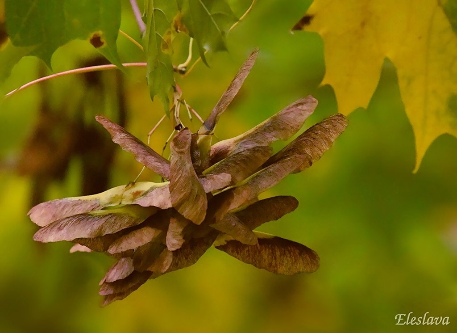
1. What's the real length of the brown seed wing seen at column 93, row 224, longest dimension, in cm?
Approx. 3.9 centimetres
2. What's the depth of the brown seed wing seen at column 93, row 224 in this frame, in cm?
Approx. 17.6 centimetres
